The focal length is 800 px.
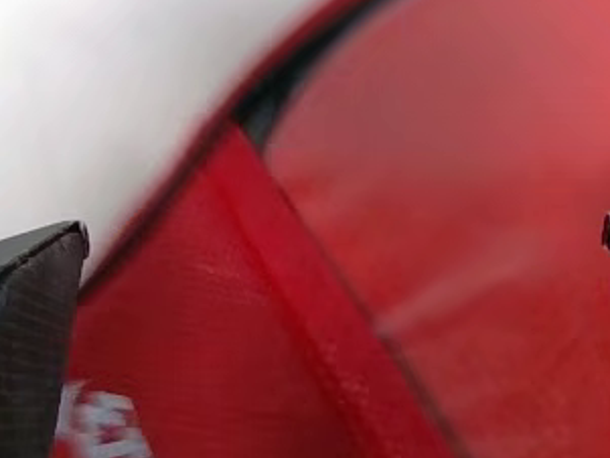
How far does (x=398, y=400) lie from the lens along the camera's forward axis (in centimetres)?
12.4

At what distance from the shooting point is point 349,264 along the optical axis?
0.14 metres

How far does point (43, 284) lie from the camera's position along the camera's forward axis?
0.09 meters

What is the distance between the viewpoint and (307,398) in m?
0.12

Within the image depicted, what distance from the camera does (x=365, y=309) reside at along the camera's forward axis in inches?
5.26
